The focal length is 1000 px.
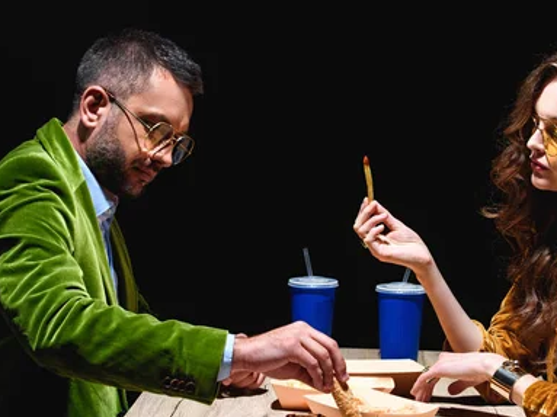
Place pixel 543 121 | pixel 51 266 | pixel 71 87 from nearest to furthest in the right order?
1. pixel 51 266
2. pixel 543 121
3. pixel 71 87

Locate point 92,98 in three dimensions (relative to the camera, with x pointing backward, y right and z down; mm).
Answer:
(-2531, -465, -276)

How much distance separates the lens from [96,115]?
2.52 meters

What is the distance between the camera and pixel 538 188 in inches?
102

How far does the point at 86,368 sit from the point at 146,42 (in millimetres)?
939

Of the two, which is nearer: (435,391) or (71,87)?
(435,391)

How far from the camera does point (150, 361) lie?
1965mm

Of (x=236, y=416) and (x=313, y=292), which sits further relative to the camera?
(x=313, y=292)

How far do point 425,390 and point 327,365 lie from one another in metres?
0.46

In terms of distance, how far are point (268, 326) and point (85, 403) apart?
5.54 feet

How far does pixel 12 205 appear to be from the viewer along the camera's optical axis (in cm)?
214

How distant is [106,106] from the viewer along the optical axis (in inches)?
99.4

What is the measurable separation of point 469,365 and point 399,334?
0.48m

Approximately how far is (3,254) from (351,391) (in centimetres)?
78

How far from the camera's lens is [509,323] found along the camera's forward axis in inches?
110

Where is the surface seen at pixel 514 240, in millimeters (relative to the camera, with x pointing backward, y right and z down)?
(-2937, 696, 95)

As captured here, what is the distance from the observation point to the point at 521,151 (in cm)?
280

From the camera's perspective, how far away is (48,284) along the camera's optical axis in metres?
2.02

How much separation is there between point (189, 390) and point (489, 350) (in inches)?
42.2

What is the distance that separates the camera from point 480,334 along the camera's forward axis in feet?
9.08

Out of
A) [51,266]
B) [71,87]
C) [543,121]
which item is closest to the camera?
[51,266]

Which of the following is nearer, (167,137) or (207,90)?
(167,137)

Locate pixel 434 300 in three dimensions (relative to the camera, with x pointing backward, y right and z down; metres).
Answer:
(-2.73, 0.43, 0.25)
